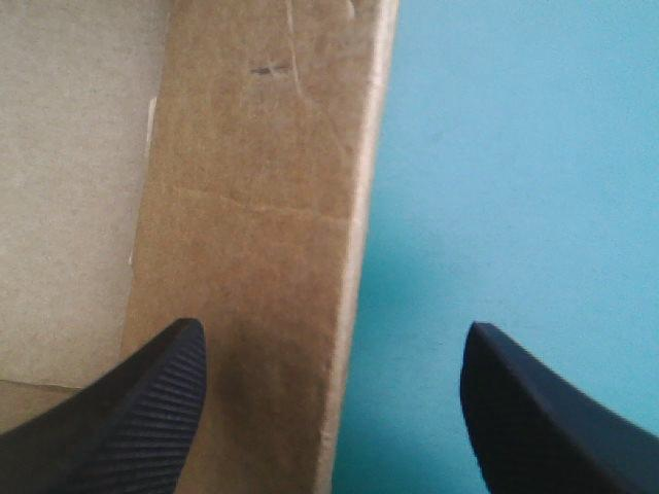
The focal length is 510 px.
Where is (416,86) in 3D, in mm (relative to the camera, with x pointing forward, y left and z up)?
(204, -35, 54)

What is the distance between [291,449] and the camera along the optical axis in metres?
0.107

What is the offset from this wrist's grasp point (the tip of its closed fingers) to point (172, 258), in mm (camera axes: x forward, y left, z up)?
(42, 51, 21)

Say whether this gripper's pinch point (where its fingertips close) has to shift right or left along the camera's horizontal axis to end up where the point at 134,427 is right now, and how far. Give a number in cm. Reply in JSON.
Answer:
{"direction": "left", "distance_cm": 3.2}

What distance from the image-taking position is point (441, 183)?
20.5 centimetres

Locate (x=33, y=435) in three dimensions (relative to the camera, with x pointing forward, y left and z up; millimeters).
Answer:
(72, 41, -30)

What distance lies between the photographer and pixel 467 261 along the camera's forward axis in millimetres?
207

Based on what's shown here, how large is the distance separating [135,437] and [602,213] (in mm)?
191

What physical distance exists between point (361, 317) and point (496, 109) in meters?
0.100

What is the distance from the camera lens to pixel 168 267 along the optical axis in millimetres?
166

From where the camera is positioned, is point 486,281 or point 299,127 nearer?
point 299,127

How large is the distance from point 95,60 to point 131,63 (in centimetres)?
1.4

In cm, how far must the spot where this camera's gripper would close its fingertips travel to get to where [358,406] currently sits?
9.8

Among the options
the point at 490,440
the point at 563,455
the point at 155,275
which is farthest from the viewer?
the point at 155,275

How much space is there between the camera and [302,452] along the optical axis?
105 millimetres

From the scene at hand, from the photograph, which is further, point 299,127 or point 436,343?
point 436,343

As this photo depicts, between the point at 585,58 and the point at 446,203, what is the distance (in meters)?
0.079

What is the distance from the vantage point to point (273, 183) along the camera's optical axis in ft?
0.399

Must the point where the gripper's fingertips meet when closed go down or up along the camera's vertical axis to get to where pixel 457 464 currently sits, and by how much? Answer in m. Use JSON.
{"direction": "down", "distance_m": 0.067}

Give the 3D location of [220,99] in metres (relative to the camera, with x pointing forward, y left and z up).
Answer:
(0.146, 0.031, 0.035)

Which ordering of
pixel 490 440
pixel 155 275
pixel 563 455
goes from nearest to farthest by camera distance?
pixel 563 455, pixel 490 440, pixel 155 275

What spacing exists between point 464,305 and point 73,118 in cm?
17.3

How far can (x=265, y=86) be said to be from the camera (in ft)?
0.419

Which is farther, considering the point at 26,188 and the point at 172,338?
the point at 26,188

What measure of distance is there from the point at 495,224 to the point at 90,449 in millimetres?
172

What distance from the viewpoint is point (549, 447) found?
8.0cm

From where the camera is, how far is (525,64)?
0.203 meters
